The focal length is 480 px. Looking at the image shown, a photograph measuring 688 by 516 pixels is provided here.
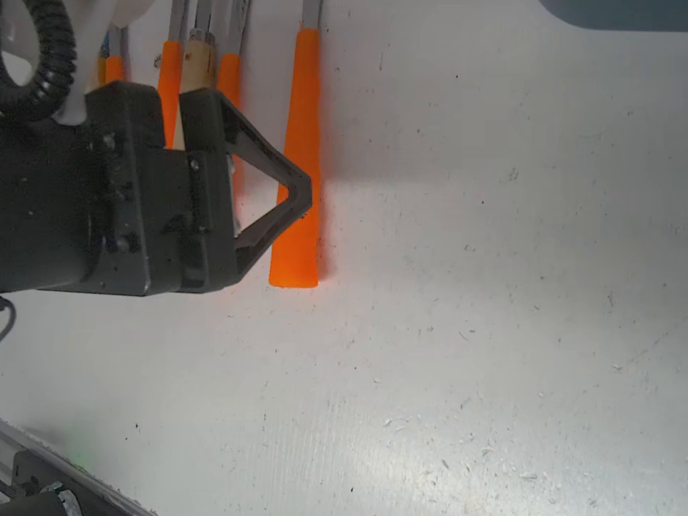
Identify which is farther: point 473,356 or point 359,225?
point 359,225

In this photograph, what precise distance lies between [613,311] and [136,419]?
0.329m

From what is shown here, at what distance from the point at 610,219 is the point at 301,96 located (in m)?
0.171

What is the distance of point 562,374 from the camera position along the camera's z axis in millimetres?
229

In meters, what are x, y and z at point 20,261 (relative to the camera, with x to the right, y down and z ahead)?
(-0.109, 0.001, 0.150)

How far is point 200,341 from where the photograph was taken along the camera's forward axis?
1.092 ft

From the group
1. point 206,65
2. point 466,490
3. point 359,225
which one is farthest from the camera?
point 206,65

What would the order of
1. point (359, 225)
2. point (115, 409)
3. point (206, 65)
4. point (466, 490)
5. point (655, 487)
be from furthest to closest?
point (115, 409) > point (206, 65) > point (359, 225) > point (466, 490) > point (655, 487)

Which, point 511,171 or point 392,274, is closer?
point 511,171

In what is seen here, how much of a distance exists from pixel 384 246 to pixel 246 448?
15.7cm

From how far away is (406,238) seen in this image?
0.871ft

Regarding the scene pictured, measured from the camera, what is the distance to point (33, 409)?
0.436m

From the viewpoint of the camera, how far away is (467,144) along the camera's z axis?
10.00 inches

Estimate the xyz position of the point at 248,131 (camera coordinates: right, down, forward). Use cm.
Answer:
(-4.2, -5.0, 20.5)

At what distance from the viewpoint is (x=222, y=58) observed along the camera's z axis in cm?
32.8

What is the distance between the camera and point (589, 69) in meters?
0.232

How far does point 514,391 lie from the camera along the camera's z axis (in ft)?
0.779

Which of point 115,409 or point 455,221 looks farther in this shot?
point 115,409

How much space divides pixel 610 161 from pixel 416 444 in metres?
0.156

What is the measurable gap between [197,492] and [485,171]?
0.274 metres

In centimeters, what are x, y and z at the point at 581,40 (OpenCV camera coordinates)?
(10.5, -9.0, 23.4)

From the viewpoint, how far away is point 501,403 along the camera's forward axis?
0.240 m

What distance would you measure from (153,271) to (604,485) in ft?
0.683
